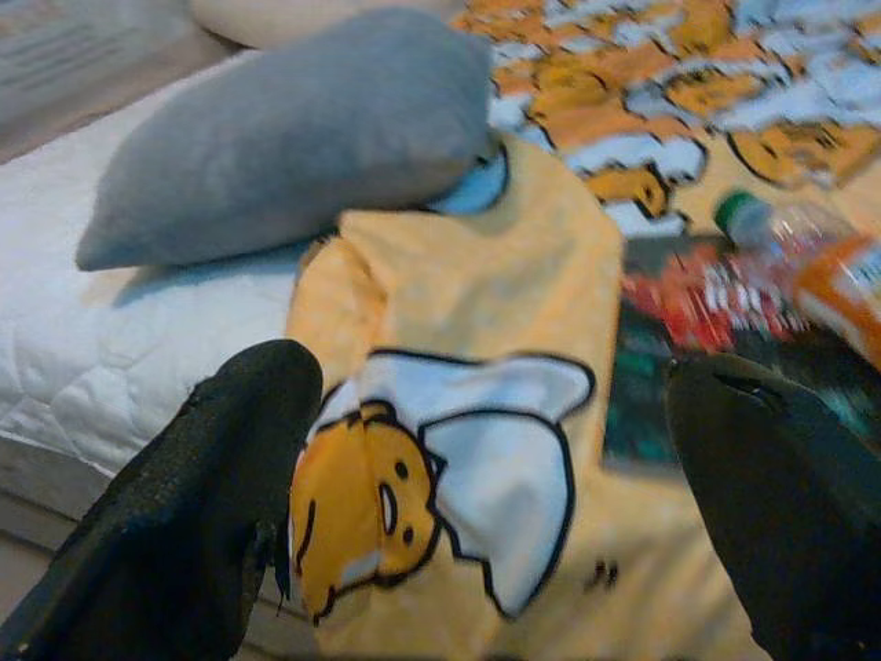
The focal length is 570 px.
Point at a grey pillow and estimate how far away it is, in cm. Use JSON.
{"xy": [362, 116], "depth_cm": 43.5}
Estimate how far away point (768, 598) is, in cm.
7.4
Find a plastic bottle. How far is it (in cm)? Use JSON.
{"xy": [808, 254], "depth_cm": 31.0}
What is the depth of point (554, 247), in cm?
42.4
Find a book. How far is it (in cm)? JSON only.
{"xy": [693, 302], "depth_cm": 36.0}
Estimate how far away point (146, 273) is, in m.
0.590
